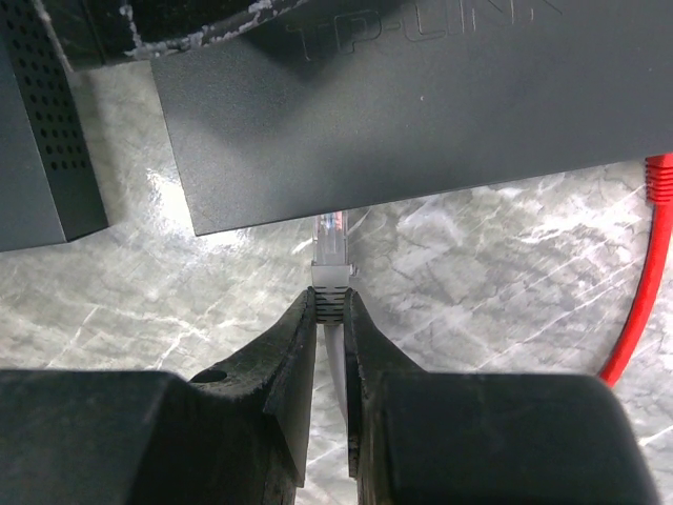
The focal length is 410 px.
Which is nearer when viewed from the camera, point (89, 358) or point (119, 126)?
point (119, 126)

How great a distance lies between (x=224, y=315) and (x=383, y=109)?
9.7cm

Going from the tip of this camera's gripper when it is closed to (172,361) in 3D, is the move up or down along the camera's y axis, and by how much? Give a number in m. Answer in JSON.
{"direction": "down", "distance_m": 0.026}

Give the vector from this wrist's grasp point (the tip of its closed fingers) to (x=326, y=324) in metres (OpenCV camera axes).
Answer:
(-0.001, 0.009, 0.005)

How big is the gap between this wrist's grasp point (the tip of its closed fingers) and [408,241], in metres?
0.037

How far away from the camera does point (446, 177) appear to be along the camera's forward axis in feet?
0.417

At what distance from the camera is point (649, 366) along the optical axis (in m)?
0.172

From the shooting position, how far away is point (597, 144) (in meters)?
0.126

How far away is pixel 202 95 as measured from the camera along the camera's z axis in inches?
4.79

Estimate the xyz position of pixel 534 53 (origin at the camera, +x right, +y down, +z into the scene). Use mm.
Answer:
(55, -57, 119)

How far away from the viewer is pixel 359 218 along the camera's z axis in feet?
0.505

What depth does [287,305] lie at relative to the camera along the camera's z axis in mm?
162

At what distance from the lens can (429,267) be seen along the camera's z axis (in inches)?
6.27

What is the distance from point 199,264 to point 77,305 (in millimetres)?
51

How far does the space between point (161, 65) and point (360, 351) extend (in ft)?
0.326

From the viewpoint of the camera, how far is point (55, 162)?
128mm

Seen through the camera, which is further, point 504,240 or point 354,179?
point 504,240

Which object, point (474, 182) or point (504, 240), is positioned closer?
point (474, 182)

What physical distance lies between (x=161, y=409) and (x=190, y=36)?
0.055m

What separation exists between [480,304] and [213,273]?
0.104 m

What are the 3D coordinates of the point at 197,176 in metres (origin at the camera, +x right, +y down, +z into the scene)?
(-0.046, -0.023, 0.129)

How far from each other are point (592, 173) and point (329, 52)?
0.347ft

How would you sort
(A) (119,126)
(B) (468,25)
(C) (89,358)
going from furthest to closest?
(C) (89,358) → (A) (119,126) → (B) (468,25)

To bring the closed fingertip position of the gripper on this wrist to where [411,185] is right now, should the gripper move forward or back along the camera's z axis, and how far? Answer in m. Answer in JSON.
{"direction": "back", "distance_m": 0.022}

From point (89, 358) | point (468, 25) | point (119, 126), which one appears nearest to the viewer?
point (468, 25)

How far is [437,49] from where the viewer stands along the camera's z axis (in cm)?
11.8

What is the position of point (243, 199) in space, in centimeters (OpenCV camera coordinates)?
(-3.2, -1.6, 13.0)
